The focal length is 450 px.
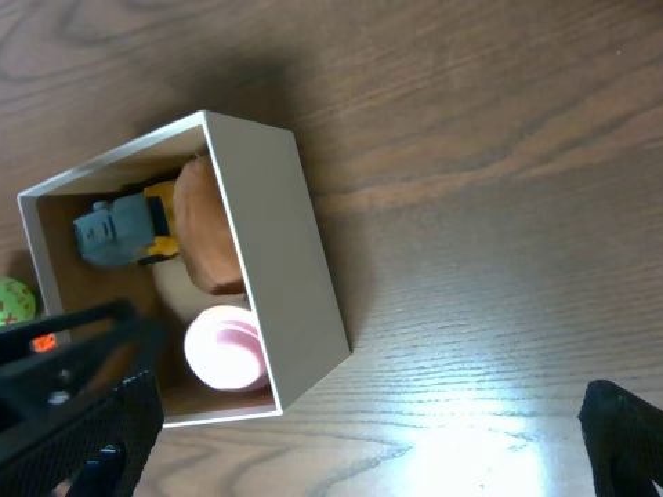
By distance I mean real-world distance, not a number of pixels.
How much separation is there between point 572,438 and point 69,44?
563 millimetres

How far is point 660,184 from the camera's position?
255 mm

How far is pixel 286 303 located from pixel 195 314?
0.510ft

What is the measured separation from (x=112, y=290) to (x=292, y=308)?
0.197m

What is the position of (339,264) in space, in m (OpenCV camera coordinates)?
(0.007, 0.013, 0.357)

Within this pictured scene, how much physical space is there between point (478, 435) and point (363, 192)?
200mm

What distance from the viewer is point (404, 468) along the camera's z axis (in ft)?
1.153

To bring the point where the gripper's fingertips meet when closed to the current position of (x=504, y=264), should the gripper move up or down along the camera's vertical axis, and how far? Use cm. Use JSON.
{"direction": "up", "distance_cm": 2.3}

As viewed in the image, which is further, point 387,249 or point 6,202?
point 6,202

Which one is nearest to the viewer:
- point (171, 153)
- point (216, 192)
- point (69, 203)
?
point (216, 192)

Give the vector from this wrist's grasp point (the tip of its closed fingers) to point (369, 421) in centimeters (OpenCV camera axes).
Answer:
(2.4, 10.5, 26.5)

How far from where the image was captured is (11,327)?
0.289 metres

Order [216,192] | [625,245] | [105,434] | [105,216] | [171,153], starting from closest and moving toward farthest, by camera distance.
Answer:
1. [105,434]
2. [625,245]
3. [216,192]
4. [171,153]
5. [105,216]

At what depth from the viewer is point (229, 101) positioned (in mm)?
386

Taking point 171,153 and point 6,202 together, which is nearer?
point 171,153

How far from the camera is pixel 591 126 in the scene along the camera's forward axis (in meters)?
0.269

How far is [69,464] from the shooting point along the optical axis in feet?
0.238

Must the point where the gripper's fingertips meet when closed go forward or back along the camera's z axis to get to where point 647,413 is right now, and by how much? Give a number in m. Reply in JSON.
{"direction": "back", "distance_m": 0.023}

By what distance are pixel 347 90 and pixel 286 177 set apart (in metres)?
0.081

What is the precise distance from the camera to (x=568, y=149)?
276 millimetres

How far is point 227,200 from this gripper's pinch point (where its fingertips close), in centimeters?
20.5

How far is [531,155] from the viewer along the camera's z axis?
0.286 meters

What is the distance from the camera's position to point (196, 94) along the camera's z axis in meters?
0.400

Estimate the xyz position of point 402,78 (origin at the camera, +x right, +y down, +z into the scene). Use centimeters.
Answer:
(5.2, -12.3, 31.9)

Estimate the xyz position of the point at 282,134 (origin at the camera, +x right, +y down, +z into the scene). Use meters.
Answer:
(-0.037, -0.088, 0.348)

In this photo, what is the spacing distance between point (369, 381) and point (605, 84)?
26.7 cm

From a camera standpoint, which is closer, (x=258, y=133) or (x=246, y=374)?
(x=246, y=374)
